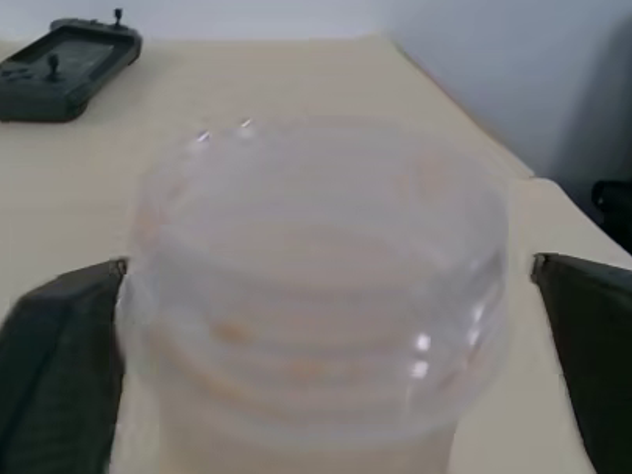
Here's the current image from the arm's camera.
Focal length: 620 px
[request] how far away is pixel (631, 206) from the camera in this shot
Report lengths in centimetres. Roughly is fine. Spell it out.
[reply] Seventy-six centimetres
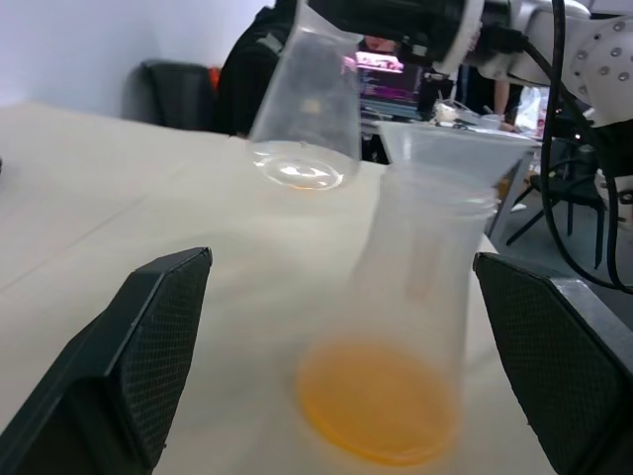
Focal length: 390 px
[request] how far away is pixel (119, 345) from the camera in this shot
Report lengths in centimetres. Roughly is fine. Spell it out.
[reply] Six centimetres
